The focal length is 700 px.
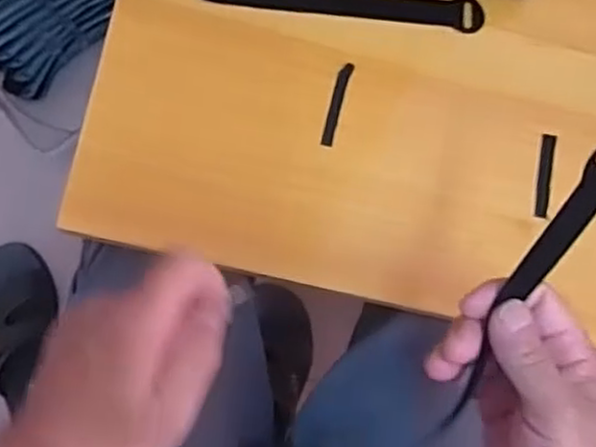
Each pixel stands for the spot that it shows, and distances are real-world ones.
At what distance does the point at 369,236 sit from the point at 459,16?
6.84 inches

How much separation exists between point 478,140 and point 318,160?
11.6cm

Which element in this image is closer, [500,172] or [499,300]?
[499,300]

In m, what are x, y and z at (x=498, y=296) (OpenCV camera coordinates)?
(0.098, 0.036, 0.335)

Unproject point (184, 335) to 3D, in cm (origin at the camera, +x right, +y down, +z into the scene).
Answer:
(-5.4, 5.5, 33.5)

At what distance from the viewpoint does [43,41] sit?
93.8cm

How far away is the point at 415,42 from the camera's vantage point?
516 mm

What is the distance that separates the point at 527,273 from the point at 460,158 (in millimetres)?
183

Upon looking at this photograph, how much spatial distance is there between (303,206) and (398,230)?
2.67 inches

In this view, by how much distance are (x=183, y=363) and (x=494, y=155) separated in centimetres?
28.2

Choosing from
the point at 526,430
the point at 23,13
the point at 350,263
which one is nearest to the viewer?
the point at 526,430

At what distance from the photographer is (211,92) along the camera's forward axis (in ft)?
1.591

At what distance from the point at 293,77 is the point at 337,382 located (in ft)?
0.751

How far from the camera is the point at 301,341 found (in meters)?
0.920

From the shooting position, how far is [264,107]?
1.603 feet

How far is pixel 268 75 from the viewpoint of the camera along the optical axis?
49.5cm

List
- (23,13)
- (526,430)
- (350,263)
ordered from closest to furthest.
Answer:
(526,430), (350,263), (23,13)

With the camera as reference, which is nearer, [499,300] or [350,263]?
[499,300]

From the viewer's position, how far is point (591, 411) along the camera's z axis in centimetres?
31.4

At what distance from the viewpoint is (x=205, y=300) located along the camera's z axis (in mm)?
347

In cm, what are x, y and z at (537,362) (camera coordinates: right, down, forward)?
(11.6, 6.7, 32.5)

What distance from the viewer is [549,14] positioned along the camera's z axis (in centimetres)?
52.9
